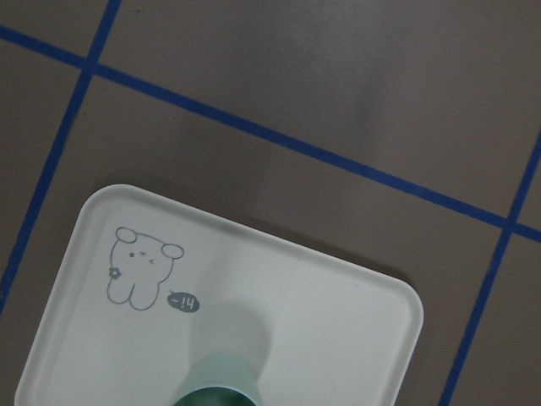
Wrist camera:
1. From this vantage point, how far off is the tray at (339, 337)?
~35.0 centimeters
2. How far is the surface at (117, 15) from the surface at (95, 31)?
~2.3 centimeters
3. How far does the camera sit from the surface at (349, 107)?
~34.8 centimeters
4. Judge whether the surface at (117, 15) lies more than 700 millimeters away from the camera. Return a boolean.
false
